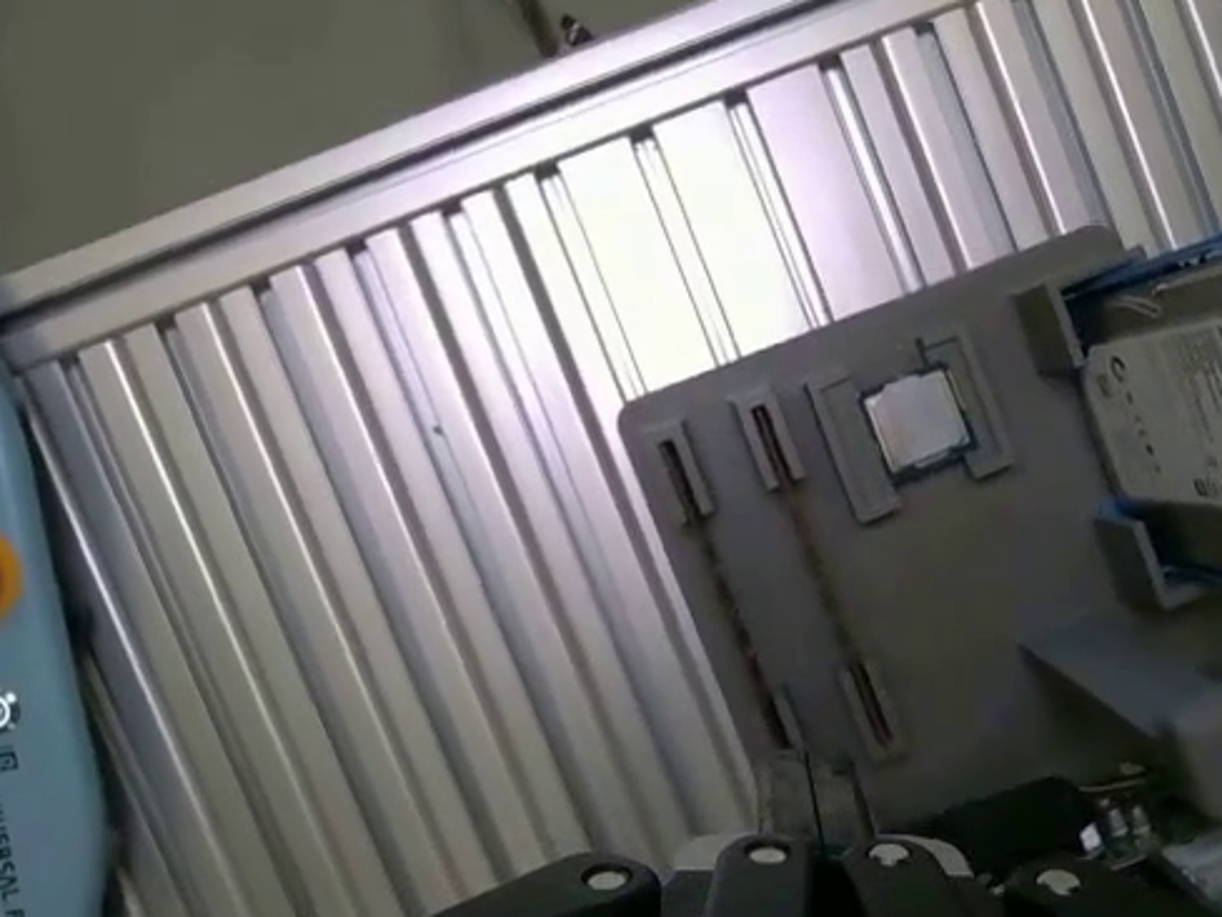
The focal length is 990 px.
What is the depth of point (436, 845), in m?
0.39
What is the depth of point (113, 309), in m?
0.38
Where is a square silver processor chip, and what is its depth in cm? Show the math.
Position in the image: (920, 427)
Endpoints: (875, 438), (959, 404)
Apparent size = √((959 - 875)² + (438 - 404)²) = 91 px
Physical size ≈ 3.4 cm
Distance = focal length · physical size / apparent size = 990 · 3.4 / 91 = 37.0 cm
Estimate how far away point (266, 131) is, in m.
1.16
